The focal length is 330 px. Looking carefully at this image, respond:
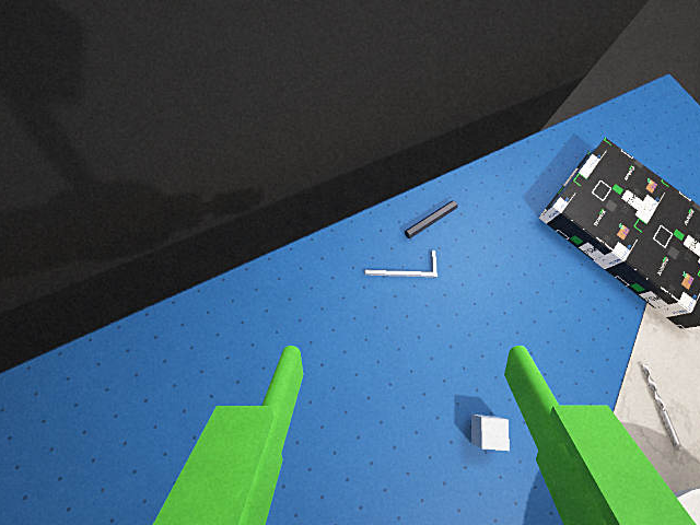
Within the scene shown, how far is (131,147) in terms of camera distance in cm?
27.1

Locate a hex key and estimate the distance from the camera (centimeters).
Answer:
(408, 272), 30.9 centimeters

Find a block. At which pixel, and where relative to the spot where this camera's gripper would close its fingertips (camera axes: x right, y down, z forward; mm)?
(490, 432), offset (87, 92, 113)

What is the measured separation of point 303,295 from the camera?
0.304m

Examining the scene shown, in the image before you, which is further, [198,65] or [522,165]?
[522,165]

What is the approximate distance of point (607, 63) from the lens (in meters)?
1.363

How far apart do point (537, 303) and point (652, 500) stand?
0.263m

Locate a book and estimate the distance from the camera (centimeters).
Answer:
[645,234], 30.9 centimeters

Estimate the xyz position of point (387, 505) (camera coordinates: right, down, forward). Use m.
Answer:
(0.030, 0.187, 0.253)

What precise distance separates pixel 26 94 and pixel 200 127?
9.8 centimetres

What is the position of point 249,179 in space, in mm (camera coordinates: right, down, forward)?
(-106, -89, 371)

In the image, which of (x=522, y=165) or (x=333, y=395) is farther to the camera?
(x=522, y=165)

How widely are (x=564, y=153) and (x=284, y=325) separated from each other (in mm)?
368

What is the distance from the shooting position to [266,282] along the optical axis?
1.005 feet

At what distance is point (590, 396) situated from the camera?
283mm

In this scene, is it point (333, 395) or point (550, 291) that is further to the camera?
point (550, 291)

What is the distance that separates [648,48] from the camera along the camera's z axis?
1.413 m

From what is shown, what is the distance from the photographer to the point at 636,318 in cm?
30.8

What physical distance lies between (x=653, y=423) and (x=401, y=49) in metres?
0.413

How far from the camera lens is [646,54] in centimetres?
140.0
